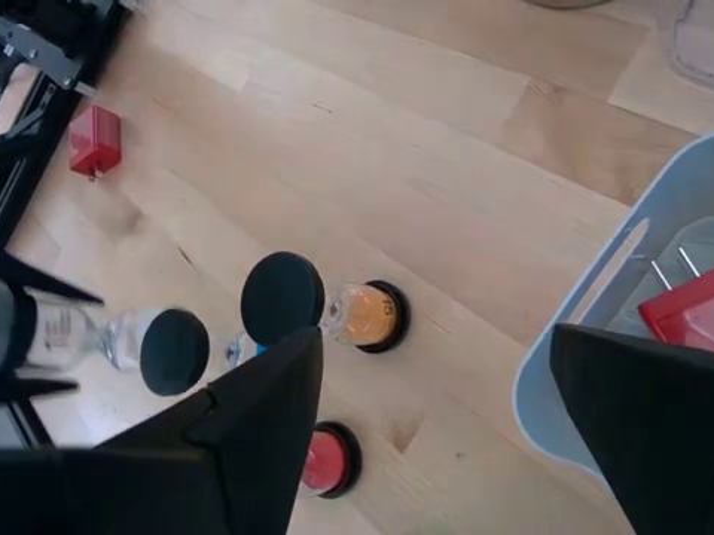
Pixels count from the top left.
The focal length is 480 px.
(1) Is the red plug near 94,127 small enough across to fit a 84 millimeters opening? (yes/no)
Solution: yes
